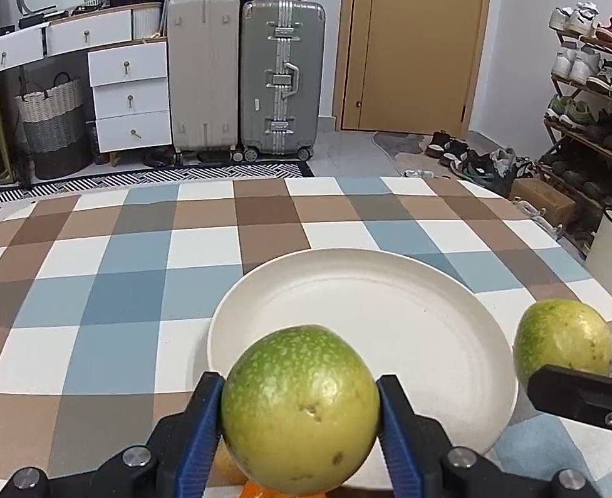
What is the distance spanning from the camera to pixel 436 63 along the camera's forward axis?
8.984ft

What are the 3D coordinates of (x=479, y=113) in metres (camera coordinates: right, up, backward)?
(1.538, 1.236, -3.050)

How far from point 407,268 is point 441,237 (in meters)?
0.15

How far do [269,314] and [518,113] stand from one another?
2978 millimetres

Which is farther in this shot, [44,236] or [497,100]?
[497,100]

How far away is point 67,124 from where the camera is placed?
1888 millimetres

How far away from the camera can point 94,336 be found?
0.30m

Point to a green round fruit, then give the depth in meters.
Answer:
(301,406), 0.095 meters

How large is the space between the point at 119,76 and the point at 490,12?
9.251ft

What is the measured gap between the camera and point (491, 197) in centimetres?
63.2

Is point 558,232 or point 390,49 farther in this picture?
point 390,49

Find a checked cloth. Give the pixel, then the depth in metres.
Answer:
(91, 297), 0.343 metres

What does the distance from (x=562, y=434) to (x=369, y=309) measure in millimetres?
214

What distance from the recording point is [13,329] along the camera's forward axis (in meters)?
0.29

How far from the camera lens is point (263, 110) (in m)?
2.08

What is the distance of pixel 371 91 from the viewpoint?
2.78 m

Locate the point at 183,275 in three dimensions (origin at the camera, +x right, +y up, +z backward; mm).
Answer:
(-127, -25, -384)

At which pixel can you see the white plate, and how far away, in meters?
(373, 302), 0.359 meters

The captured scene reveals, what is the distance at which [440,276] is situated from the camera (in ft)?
1.18

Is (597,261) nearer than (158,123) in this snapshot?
Yes
